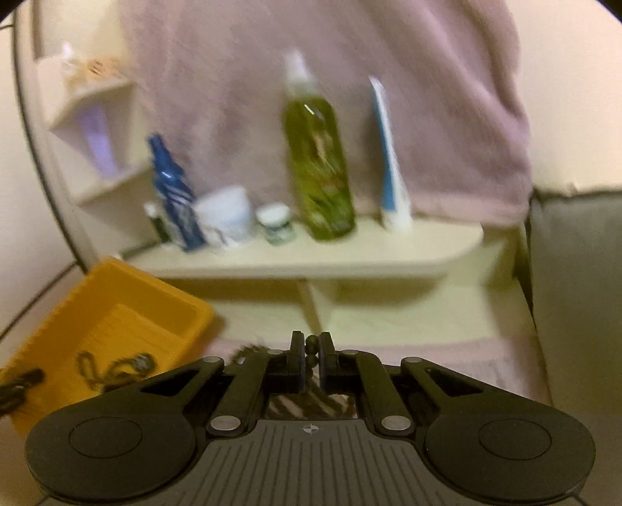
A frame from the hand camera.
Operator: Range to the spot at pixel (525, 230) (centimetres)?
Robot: Around 27.7 centimetres.
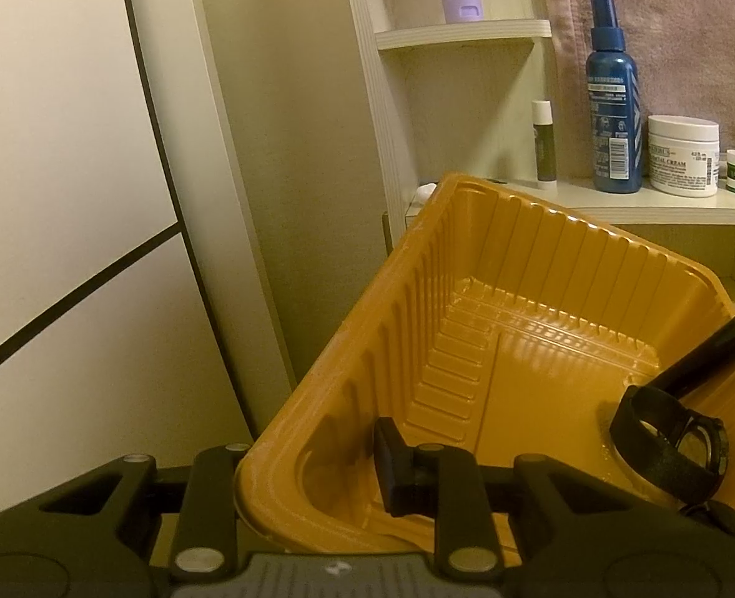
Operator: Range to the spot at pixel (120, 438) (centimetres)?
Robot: Around 32.9 centimetres.
